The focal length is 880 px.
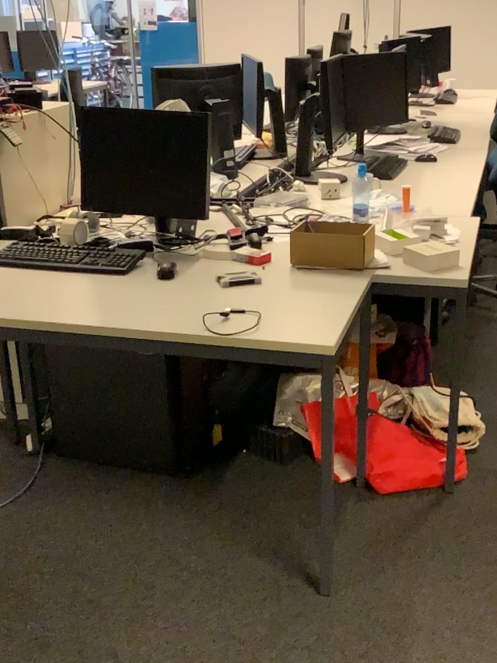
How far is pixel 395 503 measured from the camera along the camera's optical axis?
2752 mm

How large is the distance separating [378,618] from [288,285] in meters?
0.94

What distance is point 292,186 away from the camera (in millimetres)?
3770

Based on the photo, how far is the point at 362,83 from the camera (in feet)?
14.3

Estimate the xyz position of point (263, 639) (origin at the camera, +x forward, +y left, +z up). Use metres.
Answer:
(2.18, -0.04, -0.77)

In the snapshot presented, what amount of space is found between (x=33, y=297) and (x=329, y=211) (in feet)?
4.30

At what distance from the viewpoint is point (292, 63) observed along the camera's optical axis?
12.1 ft

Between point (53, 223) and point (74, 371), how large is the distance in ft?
1.70

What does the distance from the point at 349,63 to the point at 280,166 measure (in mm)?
721

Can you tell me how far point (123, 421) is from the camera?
2957 millimetres

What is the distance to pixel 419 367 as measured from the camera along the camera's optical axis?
2949mm

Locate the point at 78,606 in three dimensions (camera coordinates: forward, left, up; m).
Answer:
(2.33, 0.44, -0.72)

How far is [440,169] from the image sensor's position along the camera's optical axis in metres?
4.17

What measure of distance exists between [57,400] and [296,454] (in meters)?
0.84

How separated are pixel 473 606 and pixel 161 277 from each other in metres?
1.27

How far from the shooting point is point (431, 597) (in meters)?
2.31

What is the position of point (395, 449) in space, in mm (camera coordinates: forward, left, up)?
(2930, -495, -400)

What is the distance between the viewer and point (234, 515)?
8.92ft
